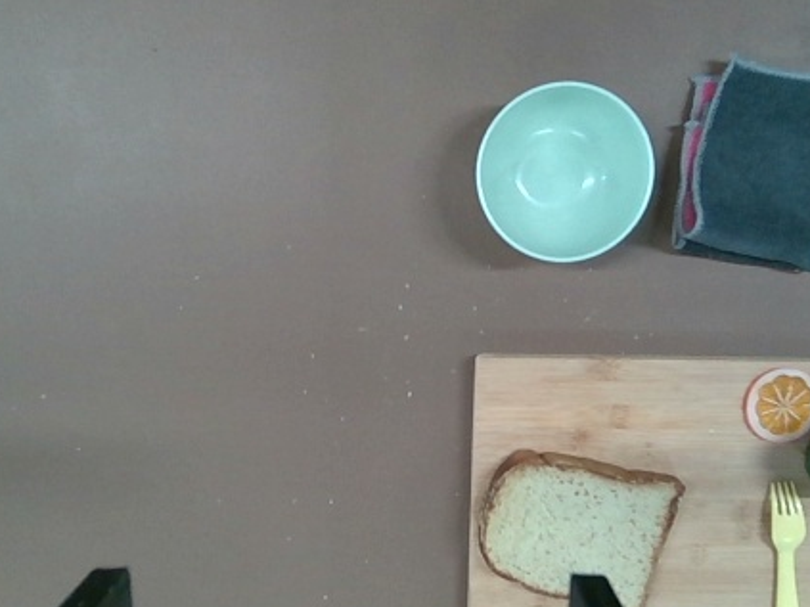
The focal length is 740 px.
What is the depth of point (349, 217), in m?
0.56
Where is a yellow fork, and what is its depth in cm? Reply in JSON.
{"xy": [782, 494], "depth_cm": 56.5}
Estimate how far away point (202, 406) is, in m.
0.58
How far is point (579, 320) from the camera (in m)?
0.57
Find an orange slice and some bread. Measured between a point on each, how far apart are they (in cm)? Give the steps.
Orange slice: at (782, 404), depth ~ 55.4 cm
Bread: at (562, 517), depth ~ 55.7 cm
Difference in the image plane ~ 18.6 cm
Depth difference = 55.7 - 55.4 = 0.3 cm
Straight-line distance = sqrt(difference in the image plane**2 + depth difference**2) = sqrt(18.6**2 + 0.3**2) = 18.6 cm
